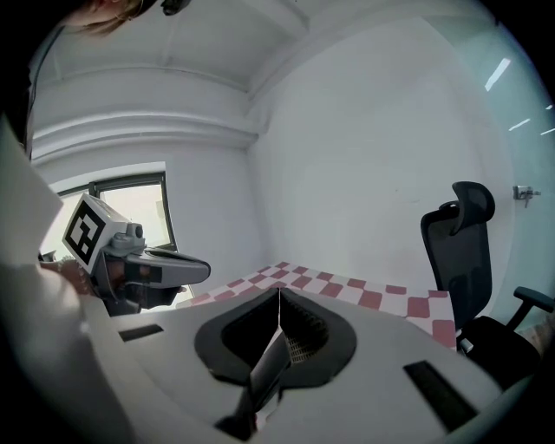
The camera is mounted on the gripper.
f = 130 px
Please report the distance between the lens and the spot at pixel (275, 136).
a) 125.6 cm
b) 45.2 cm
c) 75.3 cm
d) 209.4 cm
a) 125.6 cm
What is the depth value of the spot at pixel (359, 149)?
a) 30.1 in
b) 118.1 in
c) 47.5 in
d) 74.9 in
a) 30.1 in
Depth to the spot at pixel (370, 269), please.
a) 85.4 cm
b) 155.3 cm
a) 85.4 cm
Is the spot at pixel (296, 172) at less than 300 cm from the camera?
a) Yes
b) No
a) Yes
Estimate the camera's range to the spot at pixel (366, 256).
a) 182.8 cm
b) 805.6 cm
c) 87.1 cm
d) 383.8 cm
c) 87.1 cm
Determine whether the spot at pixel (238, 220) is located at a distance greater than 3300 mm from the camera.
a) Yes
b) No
b) No
